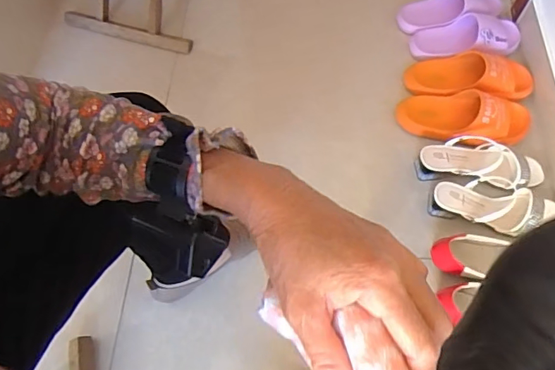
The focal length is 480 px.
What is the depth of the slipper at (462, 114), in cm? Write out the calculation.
Edge pixels: (394, 110), (530, 120)
Physical size parallel to the image plane ≈ 27.9 cm
Size in the image = √((530 − 394)² + (120 − 110)²) = 136 px
Depth = focal length × physical size / size in the image = 480 × 27.9 / 136 = 98.5 cm
